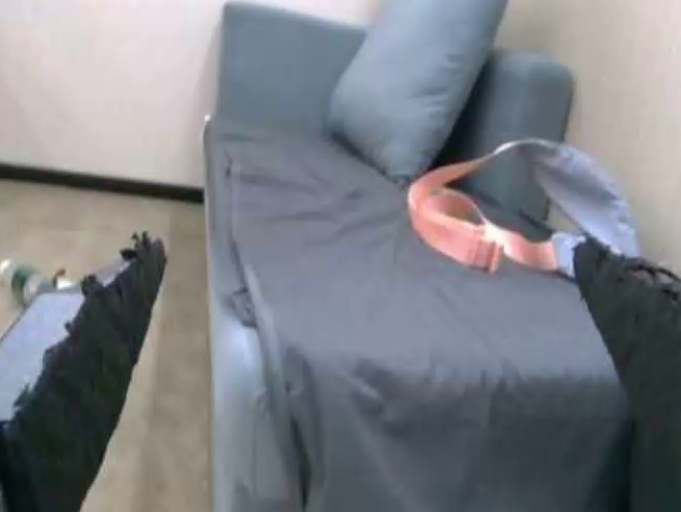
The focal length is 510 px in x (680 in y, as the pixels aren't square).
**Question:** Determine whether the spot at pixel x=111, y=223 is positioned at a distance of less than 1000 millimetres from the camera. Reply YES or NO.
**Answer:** NO

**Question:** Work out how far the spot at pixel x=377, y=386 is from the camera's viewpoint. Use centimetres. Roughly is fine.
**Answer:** The camera is 51 centimetres from the spot at pixel x=377, y=386.

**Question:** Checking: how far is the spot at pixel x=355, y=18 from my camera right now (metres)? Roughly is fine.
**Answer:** Approximately 1.94 metres.

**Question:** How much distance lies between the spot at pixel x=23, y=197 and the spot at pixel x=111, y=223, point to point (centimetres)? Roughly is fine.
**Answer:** My estimate is 32 centimetres.

